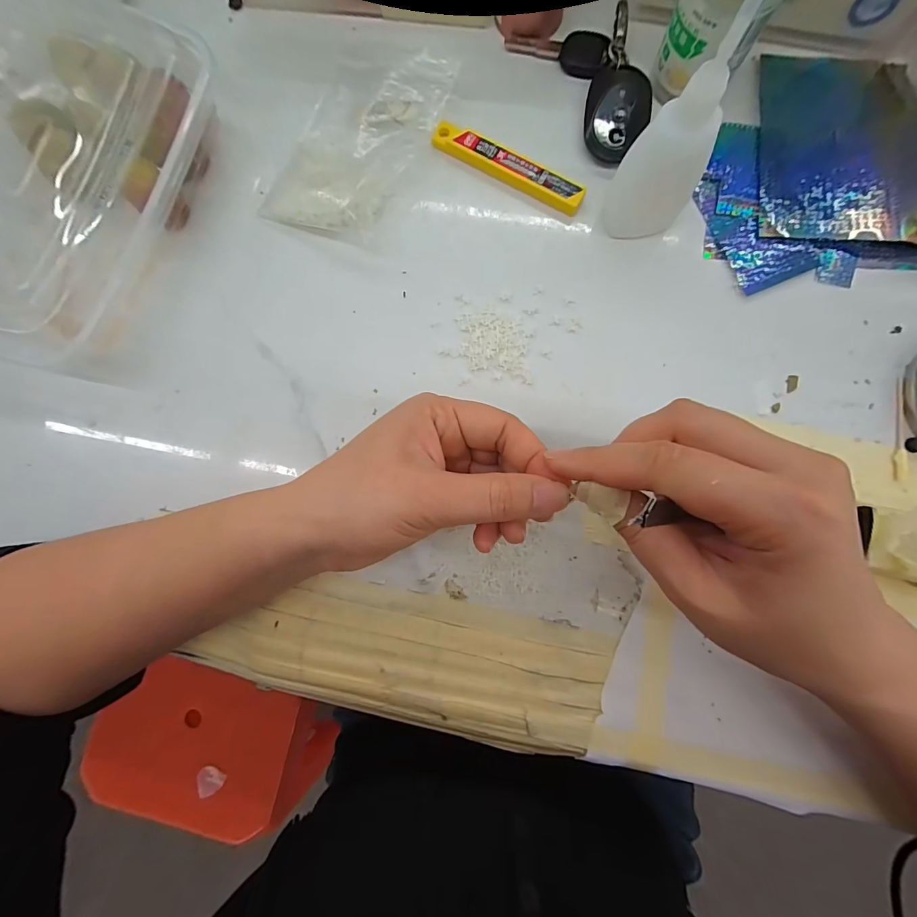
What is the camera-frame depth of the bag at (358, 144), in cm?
24.3
